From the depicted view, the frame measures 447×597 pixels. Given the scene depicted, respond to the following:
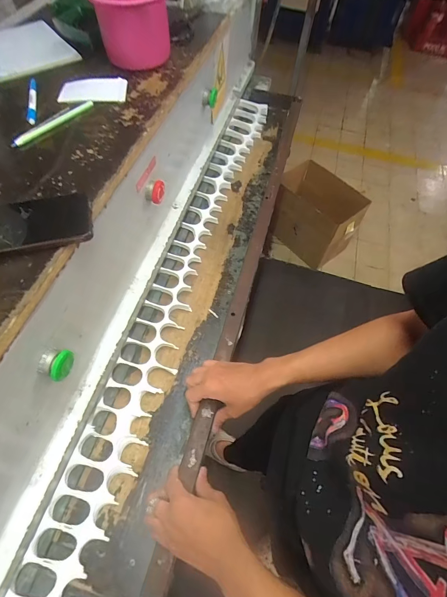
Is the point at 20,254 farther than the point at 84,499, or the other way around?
the point at 84,499

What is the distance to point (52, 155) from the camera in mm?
464

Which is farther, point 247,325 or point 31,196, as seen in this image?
point 247,325

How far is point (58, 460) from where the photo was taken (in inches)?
17.80

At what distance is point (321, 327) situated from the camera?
76.11 inches

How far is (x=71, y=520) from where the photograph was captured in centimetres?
46.0

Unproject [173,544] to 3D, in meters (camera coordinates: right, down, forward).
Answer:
(-0.063, 0.306, 0.409)

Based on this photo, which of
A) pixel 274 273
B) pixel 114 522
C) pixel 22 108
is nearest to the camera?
pixel 114 522

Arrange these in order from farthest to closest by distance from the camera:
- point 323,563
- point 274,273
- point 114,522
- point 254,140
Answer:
point 274,273
point 254,140
point 114,522
point 323,563

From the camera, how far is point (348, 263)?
1917 mm

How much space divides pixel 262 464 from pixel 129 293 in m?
0.859

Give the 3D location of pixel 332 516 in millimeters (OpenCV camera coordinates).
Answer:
(114, 228, 343)

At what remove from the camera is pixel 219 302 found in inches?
26.38

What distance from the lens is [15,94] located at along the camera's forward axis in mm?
553

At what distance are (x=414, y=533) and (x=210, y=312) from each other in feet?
1.517

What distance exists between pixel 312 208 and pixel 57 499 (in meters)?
1.695

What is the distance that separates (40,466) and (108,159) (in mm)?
430

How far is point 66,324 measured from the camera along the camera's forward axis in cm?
58.3

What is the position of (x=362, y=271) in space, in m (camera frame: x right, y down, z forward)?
(0.813, -0.160, 1.923)

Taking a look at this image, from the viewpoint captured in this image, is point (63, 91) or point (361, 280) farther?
point (361, 280)

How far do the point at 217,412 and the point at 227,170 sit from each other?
60.8 centimetres

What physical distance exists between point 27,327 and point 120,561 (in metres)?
0.375

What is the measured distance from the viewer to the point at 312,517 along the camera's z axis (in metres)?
0.357
